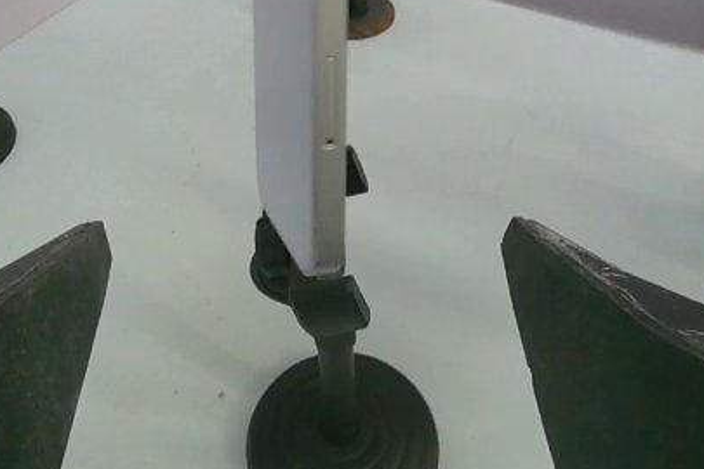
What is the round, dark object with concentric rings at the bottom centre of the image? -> The base of a stand
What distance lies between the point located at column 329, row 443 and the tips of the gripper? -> 29.3 cm
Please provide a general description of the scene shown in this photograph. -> A slim, pale device with a metallic edge is held upright by a dark stand on a light-coloured surface. Two dark gripper fingers extend into view from the left and right sides. Parts of other dark objects are visible near the left edge and at the top of the image.
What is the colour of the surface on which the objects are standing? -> Pale greenish white
